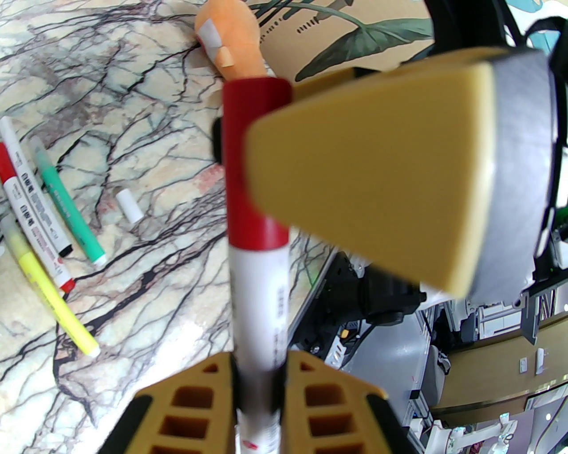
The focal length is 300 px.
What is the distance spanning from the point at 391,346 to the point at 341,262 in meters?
0.273

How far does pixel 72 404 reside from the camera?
0.535ft

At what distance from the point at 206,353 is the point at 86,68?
0.339m

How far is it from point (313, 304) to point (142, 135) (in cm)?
31.0

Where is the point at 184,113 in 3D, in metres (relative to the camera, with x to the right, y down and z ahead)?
(-0.093, -0.132, 0.349)

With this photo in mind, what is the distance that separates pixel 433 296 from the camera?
1.027ft

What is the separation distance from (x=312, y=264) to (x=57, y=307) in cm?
34.7

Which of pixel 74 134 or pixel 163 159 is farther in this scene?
pixel 163 159

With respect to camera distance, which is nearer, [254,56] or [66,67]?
[66,67]

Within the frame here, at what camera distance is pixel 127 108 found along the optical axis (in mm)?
291

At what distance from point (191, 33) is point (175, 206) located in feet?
1.018

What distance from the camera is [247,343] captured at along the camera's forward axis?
7.2cm

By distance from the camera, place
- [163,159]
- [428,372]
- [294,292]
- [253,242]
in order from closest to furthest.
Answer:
[253,242] → [163,159] → [294,292] → [428,372]

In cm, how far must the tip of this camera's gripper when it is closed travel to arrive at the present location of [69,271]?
19.0

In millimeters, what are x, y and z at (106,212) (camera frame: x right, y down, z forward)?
(-139, -5, 246)

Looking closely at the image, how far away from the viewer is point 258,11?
534mm

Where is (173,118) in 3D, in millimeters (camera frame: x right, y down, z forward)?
(-103, -120, 334)

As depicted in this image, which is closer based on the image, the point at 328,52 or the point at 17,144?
the point at 17,144

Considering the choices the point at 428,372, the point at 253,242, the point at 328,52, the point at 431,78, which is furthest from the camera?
the point at 428,372

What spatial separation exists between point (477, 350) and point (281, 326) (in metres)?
3.503

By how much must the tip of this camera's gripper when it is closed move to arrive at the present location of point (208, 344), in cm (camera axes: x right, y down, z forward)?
(-4.6, 8.2, 18.5)

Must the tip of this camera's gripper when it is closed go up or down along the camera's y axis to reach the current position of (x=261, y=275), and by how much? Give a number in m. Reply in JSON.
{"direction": "up", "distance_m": 0.033}

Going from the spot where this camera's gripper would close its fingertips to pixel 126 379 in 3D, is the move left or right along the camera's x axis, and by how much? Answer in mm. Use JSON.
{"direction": "left", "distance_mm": 109}

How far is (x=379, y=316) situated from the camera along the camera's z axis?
0.345m

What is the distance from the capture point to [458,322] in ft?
3.363

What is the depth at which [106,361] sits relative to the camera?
201mm

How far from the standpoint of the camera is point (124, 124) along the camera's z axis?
0.930 ft
